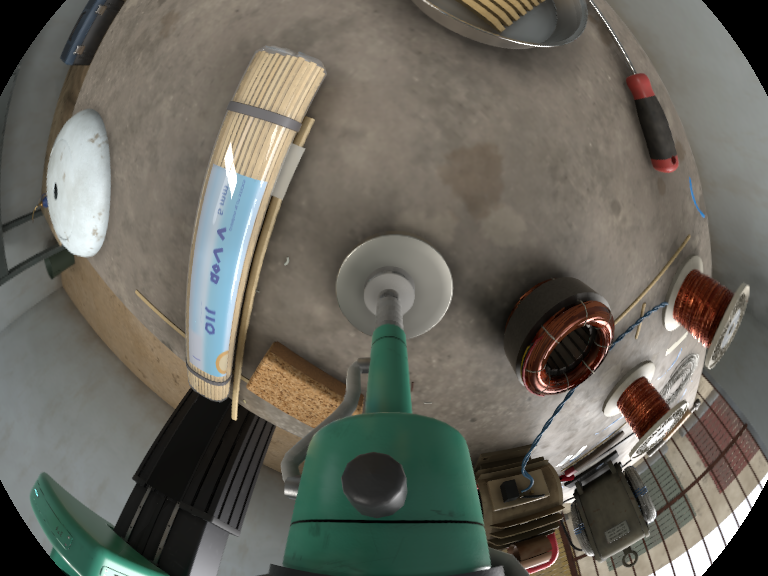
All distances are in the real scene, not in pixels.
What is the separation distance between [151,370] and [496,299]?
2391mm

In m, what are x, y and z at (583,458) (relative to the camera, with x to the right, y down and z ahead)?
(0.468, 0.400, 0.383)

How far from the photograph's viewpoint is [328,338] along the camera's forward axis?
23.1 centimetres

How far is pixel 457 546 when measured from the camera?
0.101 ft

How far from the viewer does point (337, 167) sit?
0.555 feet

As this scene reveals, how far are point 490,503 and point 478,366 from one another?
214 mm

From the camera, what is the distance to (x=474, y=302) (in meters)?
0.212

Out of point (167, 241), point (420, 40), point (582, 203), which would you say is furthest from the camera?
point (167, 241)

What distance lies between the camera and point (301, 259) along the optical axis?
199 mm

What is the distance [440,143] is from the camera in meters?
0.160

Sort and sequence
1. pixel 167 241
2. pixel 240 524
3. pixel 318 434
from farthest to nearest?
pixel 240 524 > pixel 167 241 > pixel 318 434

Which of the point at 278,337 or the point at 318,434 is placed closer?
the point at 318,434

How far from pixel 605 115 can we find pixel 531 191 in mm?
119

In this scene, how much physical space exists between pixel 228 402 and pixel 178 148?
2.007 feet

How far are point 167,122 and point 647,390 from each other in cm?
68.9

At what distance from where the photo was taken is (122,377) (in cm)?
134.6

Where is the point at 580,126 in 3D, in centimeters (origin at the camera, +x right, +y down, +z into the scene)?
(16.4, -13.5, 14.1)

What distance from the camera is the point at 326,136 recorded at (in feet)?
0.522

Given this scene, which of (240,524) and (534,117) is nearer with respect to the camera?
(534,117)

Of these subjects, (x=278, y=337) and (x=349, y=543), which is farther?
(x=278, y=337)

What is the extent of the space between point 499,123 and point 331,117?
122mm

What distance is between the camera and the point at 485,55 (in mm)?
126

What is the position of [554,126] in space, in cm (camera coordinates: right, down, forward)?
(13.5, -12.8, 14.5)
